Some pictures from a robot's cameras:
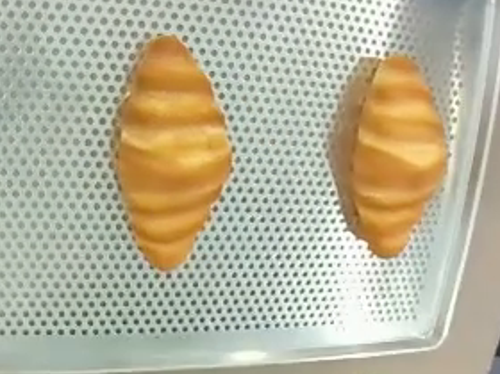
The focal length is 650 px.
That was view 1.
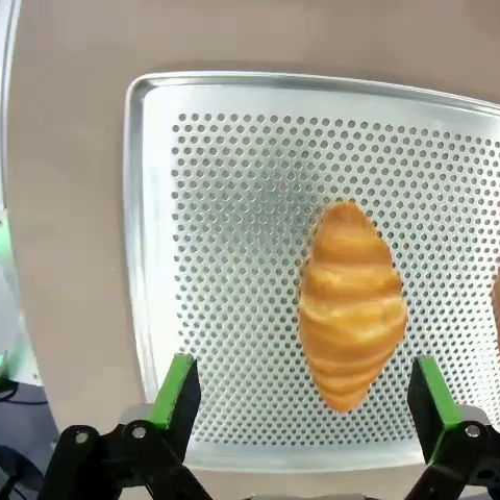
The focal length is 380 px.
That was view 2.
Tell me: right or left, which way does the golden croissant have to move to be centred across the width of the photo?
left

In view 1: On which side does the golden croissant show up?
left

